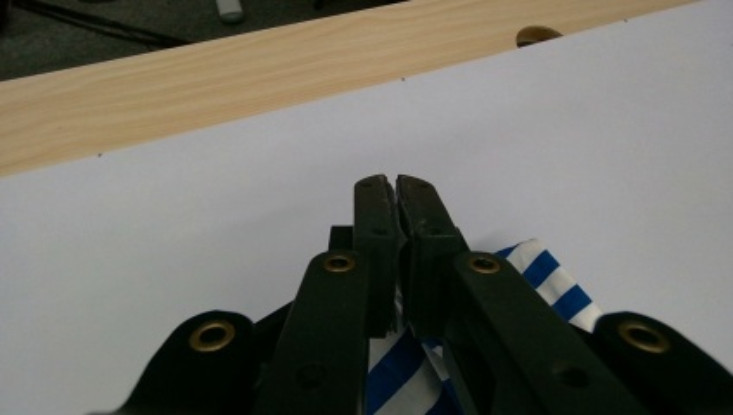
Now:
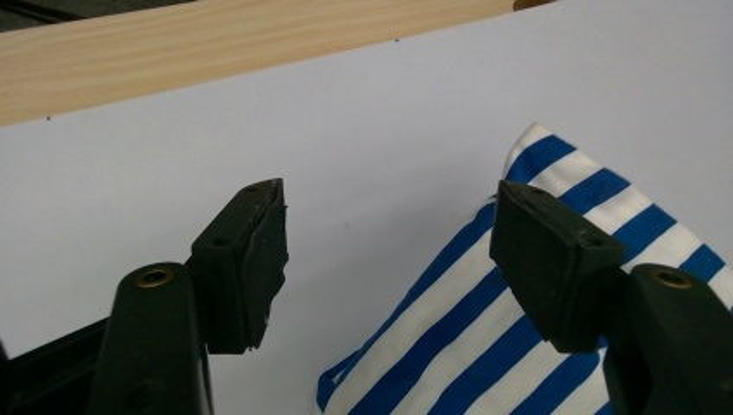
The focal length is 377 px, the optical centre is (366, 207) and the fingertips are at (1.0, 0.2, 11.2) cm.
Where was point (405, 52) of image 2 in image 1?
[411, 91]
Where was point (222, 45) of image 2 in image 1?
[246, 81]
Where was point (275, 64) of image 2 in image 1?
[293, 99]
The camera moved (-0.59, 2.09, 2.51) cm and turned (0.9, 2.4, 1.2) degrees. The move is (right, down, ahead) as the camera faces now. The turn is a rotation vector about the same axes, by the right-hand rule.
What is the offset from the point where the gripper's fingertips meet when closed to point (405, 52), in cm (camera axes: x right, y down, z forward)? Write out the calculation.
In image 1: (411, 91)
Lens distortion: small
With the camera's turn undone = (411, 91) rotated by (-0.9, -2.4, -1.2) degrees = (393, 97)
Parallax in y = 97 - 52 = 45 px
Pixels from centre = 97 - 207 = -110 px
Depth = (focal length * move down - pixels from centre * move ahead) / parallax = (377 * 2.09 - (-110) * 2.51) / 45 = (787.93 - (-276.1)) / 45 = 1064.03 / 45 = 23.6 cm
Right of the camera = (x - centre x) * depth / focal length = (405 - 366) * 23.6 / 377 = 2.4 cm
Down from the camera = (y - centre y) * depth / focal length = (52 - 207) * 23.6 / 377 = -9.7 cm
Offset = (right, down, depth) - fingertips = (2.4, -9.7, 23.6) - (1.0, 0.2, 11.2) = (1.4, -9.9, 12.4) cm
Between the fingers? no
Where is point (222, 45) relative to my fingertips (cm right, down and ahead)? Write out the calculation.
In image 1: (246, 81)
Lens distortion: small
With the camera's turn undone = (246, 81) rotated by (-0.9, -2.4, -1.2) degrees = (226, 89)
Parallax in y = 89 - 45 = 44 px
Pixels from centre = 89 - 207 = -118 px
Depth = (focal length * move down - pixels from centre * move ahead) / parallax = (377 * 2.09 - (-118) * 2.51) / 44 = (787.93 - (-296.18)) / 44 = 1084.11 / 44 = 24.6 cm
Right of the camera ≈ -9.5 cm
Down from the camera ≈ -10.6 cm
Offset = (right, down, depth) - fingertips = (-9.5, -10.6, 24.6) - (1.0, 0.2, 11.2) = (-10.5, -10.8, 13.4) cm
Between the fingers? no
